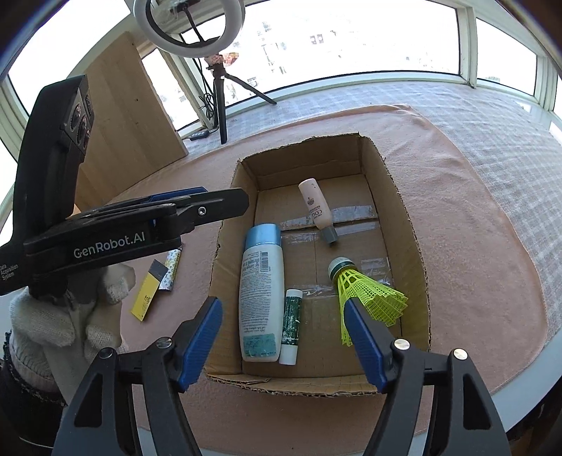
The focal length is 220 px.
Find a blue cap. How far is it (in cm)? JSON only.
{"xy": [263, 235], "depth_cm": 23.0}
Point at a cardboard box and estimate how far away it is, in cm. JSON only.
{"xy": [409, 225], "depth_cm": 15.1}
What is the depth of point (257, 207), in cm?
29.3
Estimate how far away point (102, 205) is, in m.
0.558
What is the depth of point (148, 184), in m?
0.482
